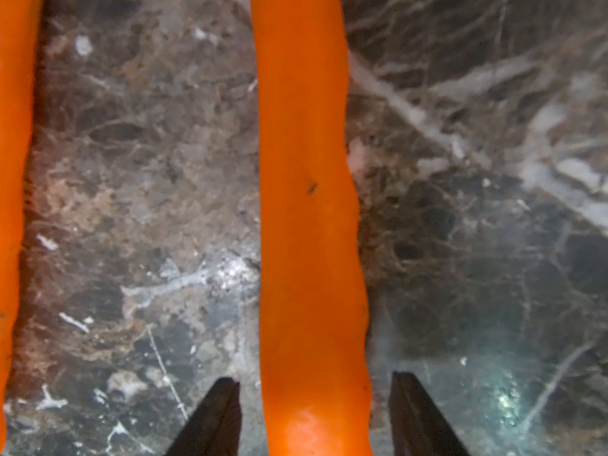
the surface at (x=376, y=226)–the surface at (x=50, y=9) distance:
4 in
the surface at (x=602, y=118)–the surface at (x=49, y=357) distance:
7 in
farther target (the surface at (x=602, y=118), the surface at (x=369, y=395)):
the surface at (x=369, y=395)
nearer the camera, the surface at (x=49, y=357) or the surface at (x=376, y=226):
the surface at (x=376, y=226)
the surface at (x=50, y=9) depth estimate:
3 in
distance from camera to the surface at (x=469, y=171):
3 in
